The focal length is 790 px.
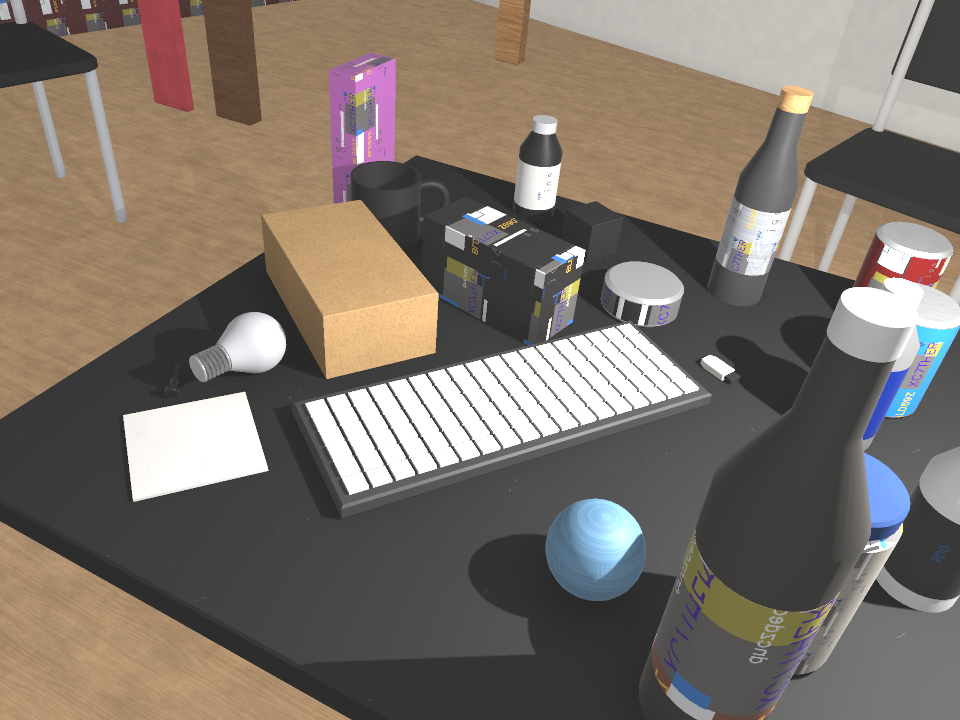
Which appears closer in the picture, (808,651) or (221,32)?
(808,651)

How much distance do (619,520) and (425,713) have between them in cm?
17.3

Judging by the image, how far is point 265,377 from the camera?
0.72 m

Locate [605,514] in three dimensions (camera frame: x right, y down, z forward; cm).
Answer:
(8.4, 10.3, 53.1)

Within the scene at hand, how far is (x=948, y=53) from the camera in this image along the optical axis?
1884 mm

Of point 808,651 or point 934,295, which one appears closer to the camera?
point 808,651

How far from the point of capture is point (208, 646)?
1.25m

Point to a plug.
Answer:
[719,369]

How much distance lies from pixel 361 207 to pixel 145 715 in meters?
0.83

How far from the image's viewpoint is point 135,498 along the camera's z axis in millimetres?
597

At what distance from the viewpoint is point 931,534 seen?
54.0 centimetres

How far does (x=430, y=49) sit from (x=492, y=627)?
373.5 centimetres

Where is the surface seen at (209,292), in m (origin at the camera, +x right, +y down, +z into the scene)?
(-0.282, -0.070, 0.827)

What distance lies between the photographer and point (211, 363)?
0.68m

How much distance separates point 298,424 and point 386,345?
11.6cm

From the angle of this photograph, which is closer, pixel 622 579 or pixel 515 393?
pixel 622 579

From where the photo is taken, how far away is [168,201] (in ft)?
7.93

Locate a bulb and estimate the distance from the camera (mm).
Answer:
(242, 348), 691 mm

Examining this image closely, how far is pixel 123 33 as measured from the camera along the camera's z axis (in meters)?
3.69
